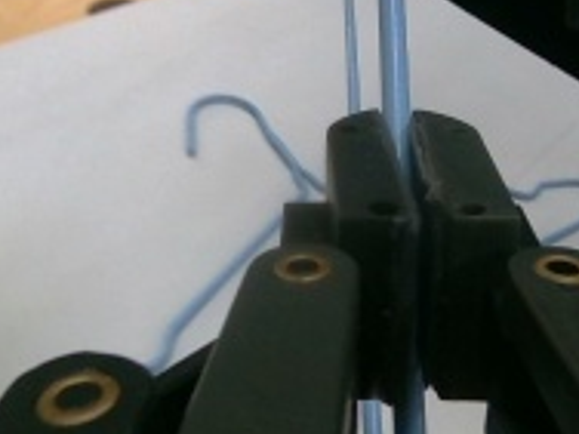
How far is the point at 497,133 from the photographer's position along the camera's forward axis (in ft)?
1.593

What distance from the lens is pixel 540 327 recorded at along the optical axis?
6.9 centimetres

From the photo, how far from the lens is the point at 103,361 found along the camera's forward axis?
0.224ft

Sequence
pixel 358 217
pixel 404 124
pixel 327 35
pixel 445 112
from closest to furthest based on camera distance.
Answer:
pixel 358 217
pixel 404 124
pixel 445 112
pixel 327 35

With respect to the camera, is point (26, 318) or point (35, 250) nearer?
point (26, 318)

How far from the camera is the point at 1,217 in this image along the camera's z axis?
14.06 inches

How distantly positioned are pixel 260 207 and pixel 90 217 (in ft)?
0.304

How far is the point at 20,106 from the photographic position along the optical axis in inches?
16.33

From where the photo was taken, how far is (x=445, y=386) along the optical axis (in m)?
0.089

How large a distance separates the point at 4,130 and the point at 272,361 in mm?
375

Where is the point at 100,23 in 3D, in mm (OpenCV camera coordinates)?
(-131, -136, 484)

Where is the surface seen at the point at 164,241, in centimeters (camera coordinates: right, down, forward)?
(-6.5, 1.3, 36.5)

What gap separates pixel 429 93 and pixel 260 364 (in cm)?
46.6

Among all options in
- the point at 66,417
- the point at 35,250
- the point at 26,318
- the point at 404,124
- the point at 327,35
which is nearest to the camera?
the point at 66,417

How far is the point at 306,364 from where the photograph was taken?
6.4 centimetres

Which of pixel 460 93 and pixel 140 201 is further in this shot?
pixel 460 93

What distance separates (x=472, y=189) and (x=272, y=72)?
407mm

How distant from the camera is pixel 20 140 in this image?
0.396 metres

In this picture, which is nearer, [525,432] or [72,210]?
[525,432]

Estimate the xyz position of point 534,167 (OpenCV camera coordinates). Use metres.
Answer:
(0.176, -0.035, 0.466)

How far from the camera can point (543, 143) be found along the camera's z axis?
489 millimetres

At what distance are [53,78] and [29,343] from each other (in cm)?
19.3

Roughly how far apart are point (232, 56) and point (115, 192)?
157 mm
